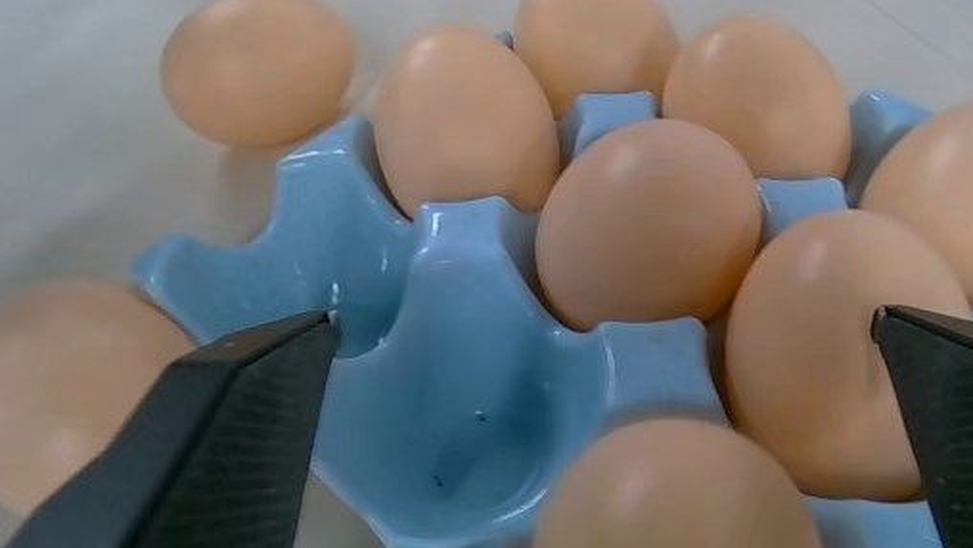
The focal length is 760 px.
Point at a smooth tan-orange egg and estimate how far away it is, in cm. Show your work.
Location: (257, 68)
Endpoints: (161, 68), (353, 68)
Size in the image = 353 − 161 = 192 px
True size ≈ 4.9 cm
Depth = focal length × true size ÷ size in the image = 760 × 4.9 ÷ 192 = 19.4 cm
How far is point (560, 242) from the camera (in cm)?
14.5
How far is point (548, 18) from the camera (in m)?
0.189
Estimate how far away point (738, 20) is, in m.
0.175
